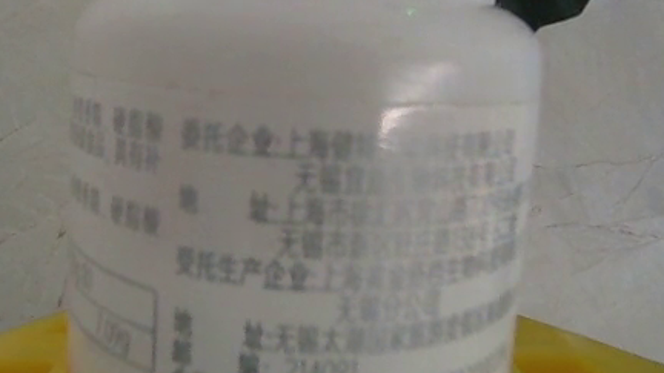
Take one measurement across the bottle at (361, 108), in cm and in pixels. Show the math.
Physical span ≈ 4.4 cm
Edge pixels: (74, 102), (536, 113)
Apparent span = √((536 − 74)² + (113 − 102)²) = 462 px
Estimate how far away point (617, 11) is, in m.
0.296
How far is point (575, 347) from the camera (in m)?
0.069
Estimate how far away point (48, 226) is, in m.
0.167
